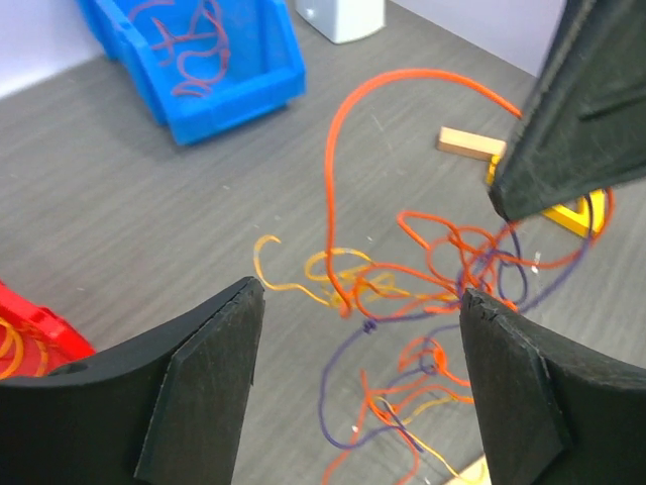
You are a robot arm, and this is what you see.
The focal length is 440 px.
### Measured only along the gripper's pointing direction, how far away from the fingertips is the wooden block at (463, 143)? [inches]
About 12.6 inches

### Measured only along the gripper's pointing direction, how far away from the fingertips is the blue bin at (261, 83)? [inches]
About 13.1 inches

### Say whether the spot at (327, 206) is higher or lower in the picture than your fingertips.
Higher

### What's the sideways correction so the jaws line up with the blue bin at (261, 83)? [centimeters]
Left: 10.8 centimeters

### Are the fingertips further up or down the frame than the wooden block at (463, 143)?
Down

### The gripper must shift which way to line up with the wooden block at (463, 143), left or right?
Right

